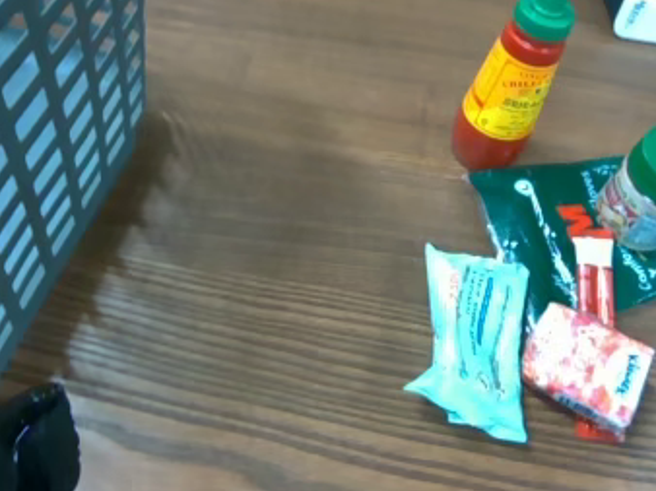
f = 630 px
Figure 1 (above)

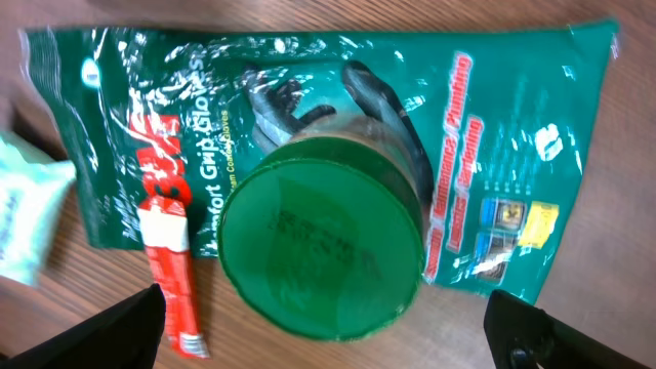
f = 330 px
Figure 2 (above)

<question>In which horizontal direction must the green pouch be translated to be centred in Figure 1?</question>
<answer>Left</answer>
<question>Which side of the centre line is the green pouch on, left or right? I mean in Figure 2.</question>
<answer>Left</answer>
